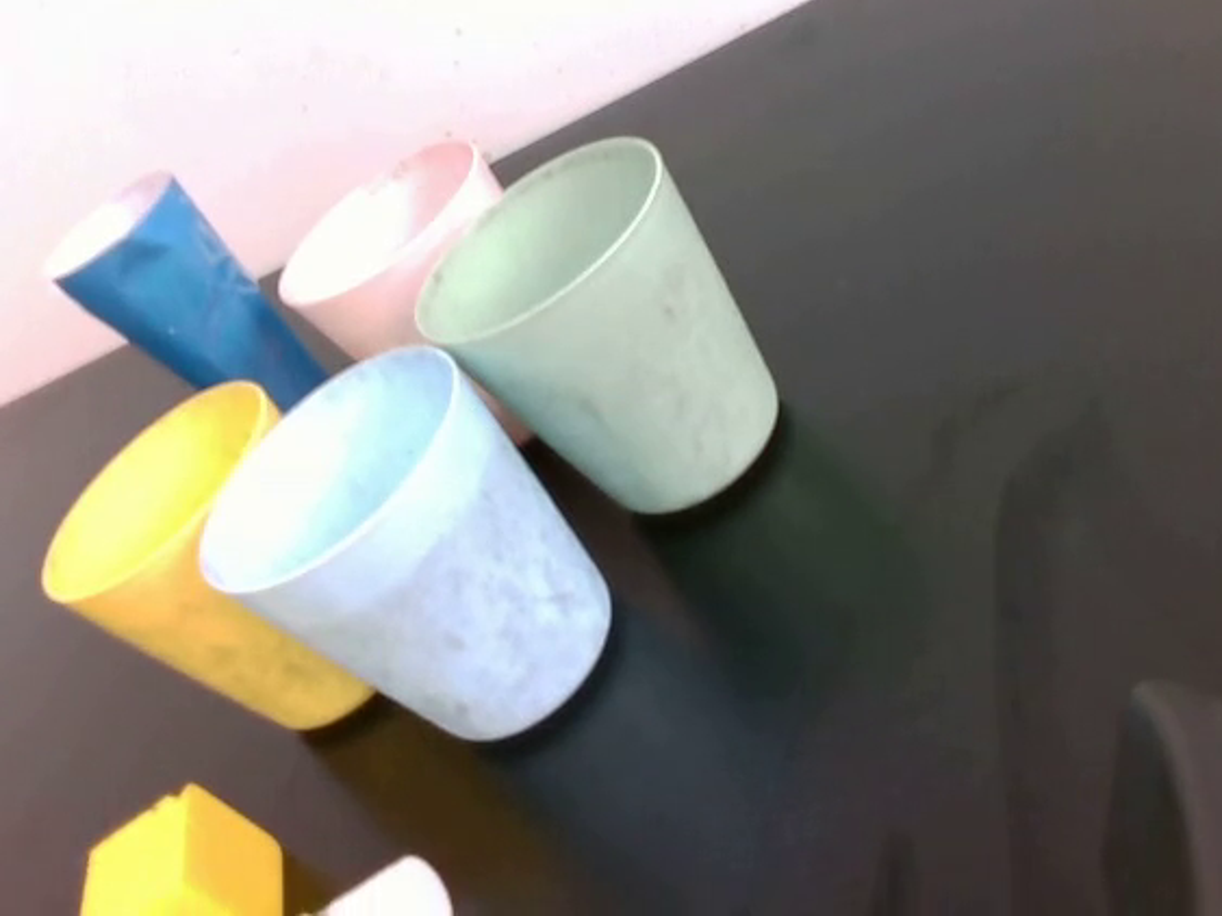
Would the green cup make it through a 10 centimetres-wide passage?
Options: Yes | No
-> Yes
Estimate the physical length of the green cup from the picture.
Options: 16 centimetres | 10 centimetres
-> 10 centimetres
